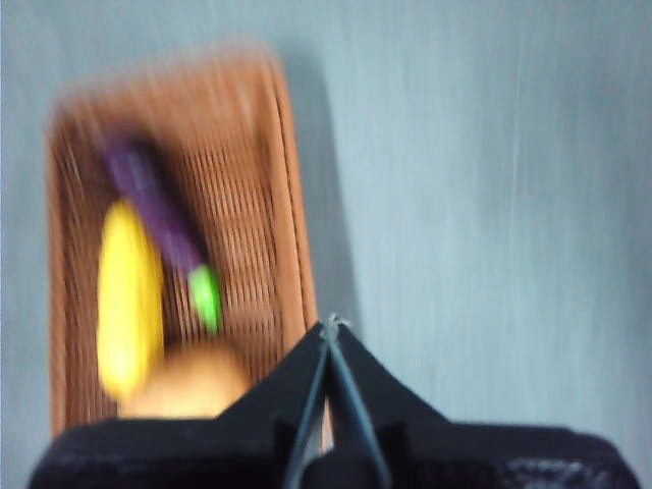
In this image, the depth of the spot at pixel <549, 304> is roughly 13.6 in.
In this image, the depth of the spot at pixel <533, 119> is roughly 14.7 in.
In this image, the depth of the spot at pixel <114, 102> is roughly 14.0 in.
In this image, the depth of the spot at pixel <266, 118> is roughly 14.1 in.
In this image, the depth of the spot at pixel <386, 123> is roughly 15.4 in.
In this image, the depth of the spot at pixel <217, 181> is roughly 15.3 in.
